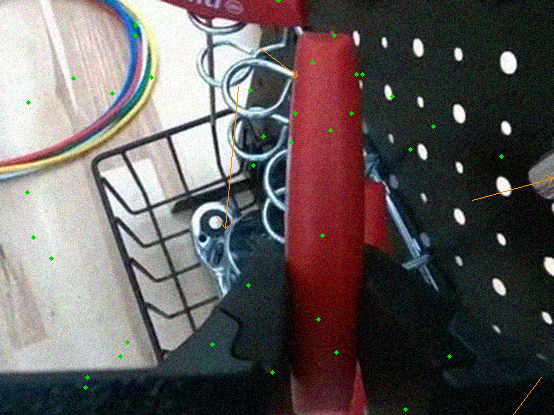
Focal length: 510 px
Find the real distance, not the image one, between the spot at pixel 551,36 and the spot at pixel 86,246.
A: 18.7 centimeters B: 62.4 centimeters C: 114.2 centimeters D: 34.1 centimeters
D
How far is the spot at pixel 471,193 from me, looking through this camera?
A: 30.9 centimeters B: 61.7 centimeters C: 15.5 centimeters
C
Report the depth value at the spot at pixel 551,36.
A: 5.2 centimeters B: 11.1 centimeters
B
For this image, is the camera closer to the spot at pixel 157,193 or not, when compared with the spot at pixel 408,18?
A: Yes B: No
B
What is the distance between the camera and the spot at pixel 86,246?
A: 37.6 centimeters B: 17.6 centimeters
A
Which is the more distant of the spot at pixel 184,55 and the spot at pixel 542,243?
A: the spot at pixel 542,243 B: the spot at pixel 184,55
B
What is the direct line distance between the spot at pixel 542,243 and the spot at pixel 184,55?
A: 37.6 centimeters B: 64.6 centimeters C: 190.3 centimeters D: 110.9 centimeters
A
